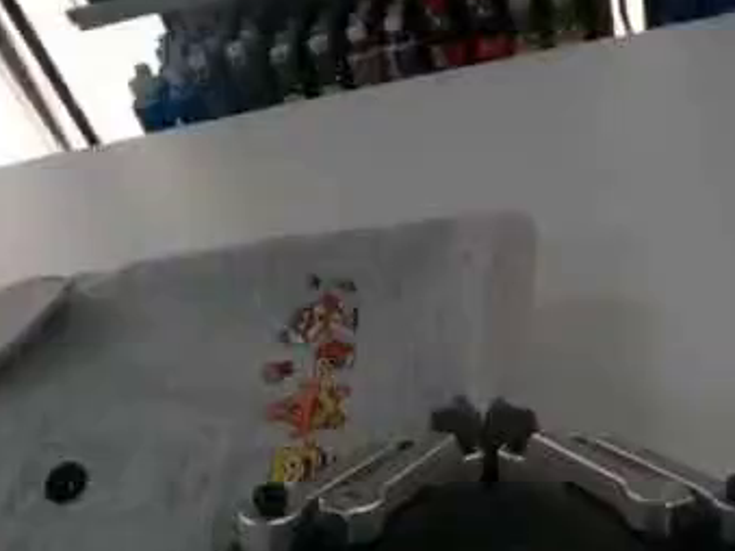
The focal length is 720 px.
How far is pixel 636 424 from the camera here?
0.227m

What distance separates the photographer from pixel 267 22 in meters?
1.411

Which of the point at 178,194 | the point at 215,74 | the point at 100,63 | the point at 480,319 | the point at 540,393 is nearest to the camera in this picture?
the point at 540,393

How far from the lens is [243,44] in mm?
1328

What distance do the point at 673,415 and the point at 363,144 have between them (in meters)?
0.269

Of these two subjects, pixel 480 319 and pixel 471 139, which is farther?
pixel 471 139

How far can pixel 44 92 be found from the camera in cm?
219.2

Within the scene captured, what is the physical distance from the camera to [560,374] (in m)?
0.254

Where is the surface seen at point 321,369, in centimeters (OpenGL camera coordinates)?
(-1.6, -3.6, -28.0)

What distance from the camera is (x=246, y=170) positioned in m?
0.462

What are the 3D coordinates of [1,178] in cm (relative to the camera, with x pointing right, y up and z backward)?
(-27.1, 7.2, -57.5)

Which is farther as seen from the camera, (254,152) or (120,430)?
(254,152)

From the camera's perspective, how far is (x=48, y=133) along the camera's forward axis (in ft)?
7.470

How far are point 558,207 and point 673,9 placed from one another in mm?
947

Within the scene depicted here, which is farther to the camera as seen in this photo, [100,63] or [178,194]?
[100,63]

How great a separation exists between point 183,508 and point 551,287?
0.160 m

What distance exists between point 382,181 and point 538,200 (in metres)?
0.096

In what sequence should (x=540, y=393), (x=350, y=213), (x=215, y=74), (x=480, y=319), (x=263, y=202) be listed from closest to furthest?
1. (x=540, y=393)
2. (x=480, y=319)
3. (x=350, y=213)
4. (x=263, y=202)
5. (x=215, y=74)

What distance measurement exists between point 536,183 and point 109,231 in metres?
0.261

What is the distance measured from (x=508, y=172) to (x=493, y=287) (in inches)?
4.00

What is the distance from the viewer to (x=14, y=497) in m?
0.281

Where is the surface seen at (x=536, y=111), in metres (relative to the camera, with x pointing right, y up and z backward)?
(0.098, 0.095, -0.405)

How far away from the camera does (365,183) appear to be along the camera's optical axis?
40.2 centimetres
